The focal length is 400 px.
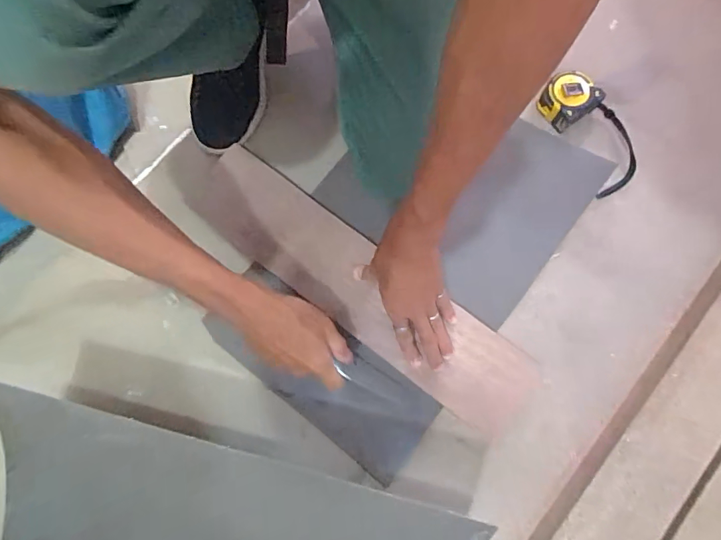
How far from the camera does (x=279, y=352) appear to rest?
0.390 meters

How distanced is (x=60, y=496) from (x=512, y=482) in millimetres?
494

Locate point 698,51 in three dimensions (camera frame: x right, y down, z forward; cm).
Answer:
(54.3, -35.1, 64.4)

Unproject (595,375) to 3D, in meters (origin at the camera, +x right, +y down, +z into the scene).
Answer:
(0.285, 0.128, 0.485)

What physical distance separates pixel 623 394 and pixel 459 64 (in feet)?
1.430

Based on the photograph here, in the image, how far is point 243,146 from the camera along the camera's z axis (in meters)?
0.555

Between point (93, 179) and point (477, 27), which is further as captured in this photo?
point (93, 179)

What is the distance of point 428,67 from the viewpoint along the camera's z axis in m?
0.394

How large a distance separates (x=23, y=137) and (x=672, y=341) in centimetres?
64.6

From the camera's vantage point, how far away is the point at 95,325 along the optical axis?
516 mm

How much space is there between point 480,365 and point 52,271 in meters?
0.559

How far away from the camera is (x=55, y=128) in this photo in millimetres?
283

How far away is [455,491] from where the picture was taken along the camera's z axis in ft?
1.532

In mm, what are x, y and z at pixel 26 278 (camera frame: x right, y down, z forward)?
(-435, 11, 523)

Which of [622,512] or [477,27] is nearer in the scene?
[477,27]

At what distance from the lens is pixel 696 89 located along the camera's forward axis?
0.622 meters

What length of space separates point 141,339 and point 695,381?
2.194 feet

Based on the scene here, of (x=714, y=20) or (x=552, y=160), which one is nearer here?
(x=552, y=160)

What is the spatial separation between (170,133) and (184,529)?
509mm

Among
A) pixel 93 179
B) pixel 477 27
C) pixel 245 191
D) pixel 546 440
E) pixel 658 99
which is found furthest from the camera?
pixel 658 99

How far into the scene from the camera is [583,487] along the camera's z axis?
439 mm

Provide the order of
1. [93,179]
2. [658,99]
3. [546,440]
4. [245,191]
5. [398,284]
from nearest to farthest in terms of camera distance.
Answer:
1. [93,179]
2. [398,284]
3. [546,440]
4. [245,191]
5. [658,99]

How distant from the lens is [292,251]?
516 millimetres
